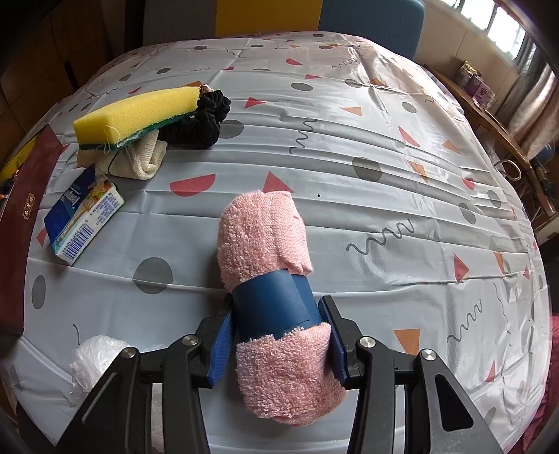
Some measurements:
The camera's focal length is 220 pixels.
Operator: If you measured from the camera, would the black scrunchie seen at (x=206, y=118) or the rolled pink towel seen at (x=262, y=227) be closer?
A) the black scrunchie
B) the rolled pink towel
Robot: B
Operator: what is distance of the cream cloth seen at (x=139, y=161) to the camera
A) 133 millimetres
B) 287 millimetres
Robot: A
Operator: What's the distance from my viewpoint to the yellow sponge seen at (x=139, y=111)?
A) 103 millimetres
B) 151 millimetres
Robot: A
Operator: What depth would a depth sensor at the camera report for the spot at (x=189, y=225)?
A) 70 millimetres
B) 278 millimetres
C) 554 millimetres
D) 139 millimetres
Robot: D
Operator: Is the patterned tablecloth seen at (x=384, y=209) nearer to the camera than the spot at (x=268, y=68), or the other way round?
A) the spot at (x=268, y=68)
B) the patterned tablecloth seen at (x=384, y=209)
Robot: B
